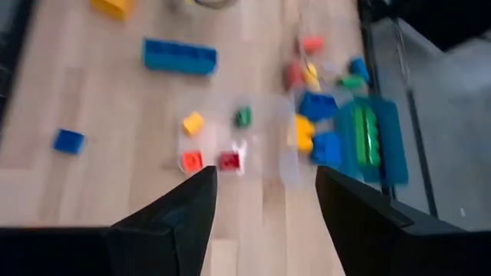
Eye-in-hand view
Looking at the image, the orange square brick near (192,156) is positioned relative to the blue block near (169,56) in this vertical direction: down.
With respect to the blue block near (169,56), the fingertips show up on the right side of the frame.
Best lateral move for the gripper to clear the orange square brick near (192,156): right.
